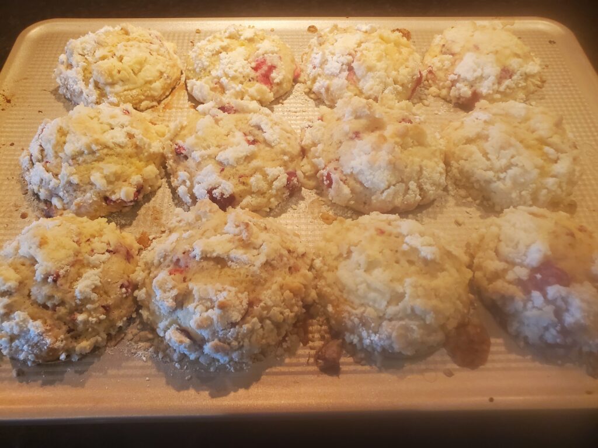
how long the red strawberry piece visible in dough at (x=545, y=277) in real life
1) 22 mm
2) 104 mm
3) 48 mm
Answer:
1
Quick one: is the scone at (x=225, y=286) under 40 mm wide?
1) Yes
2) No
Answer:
2
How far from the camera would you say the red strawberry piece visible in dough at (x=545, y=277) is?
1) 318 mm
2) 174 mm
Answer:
1
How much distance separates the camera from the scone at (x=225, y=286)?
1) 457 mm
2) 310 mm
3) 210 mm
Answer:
2
